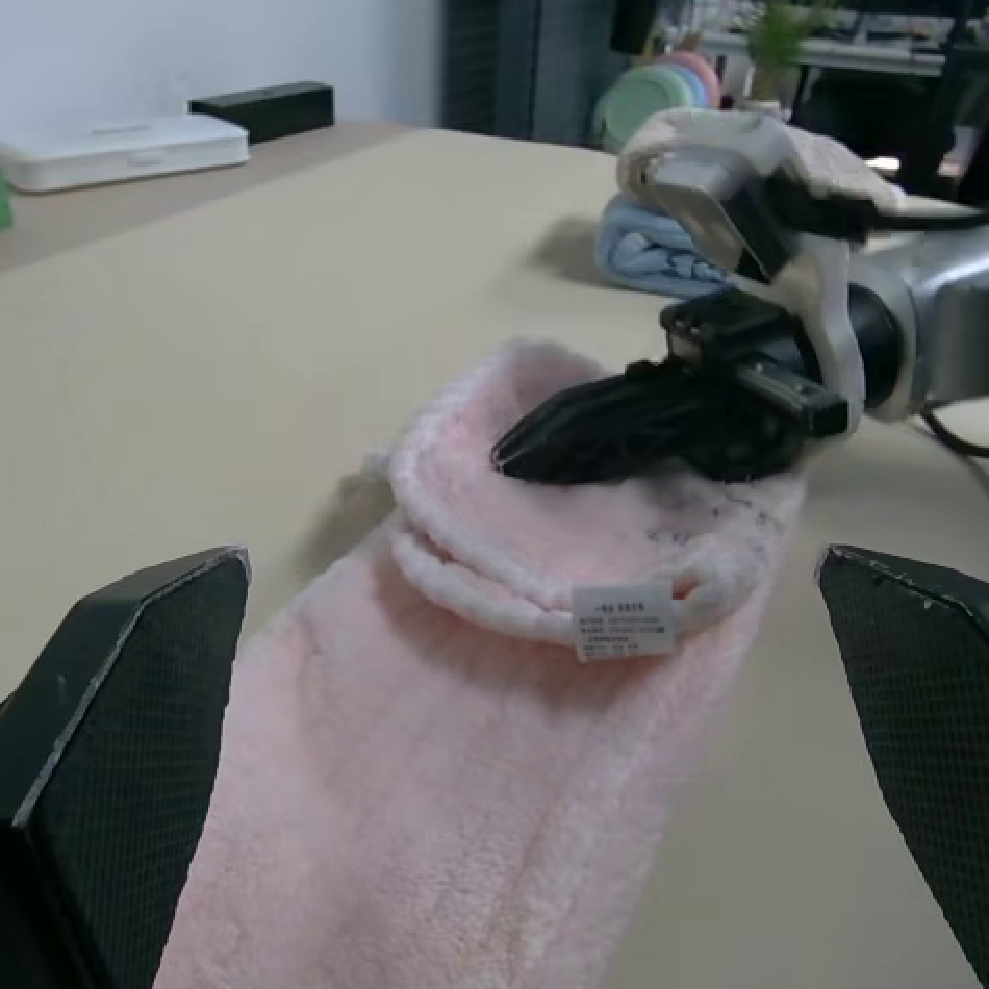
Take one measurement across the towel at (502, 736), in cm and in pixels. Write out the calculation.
Physical size ~ 11.5 cm
Edge pixels: (264, 632), (670, 810)
Size in the image = sqrt((670 - 264)**2 + (810 - 632)**2) = 443 px
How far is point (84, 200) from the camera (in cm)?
63.2
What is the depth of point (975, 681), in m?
0.07
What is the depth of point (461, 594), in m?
0.22
